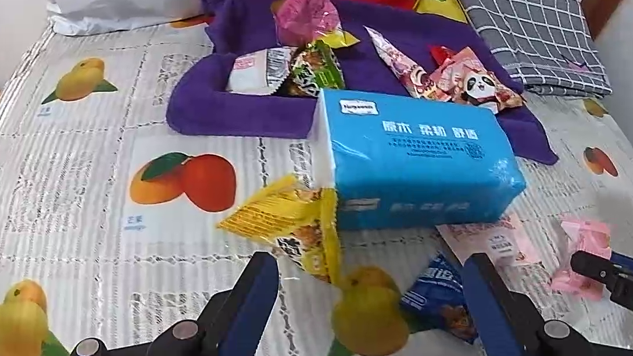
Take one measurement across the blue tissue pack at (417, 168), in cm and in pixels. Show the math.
Physical size ≈ 9.7 cm
Endpoints: (417, 99), (417, 226)
Size in pixels = 226 − 99 = 127 px
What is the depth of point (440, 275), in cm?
23.3
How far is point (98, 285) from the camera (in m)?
0.170
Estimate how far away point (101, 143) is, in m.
0.232
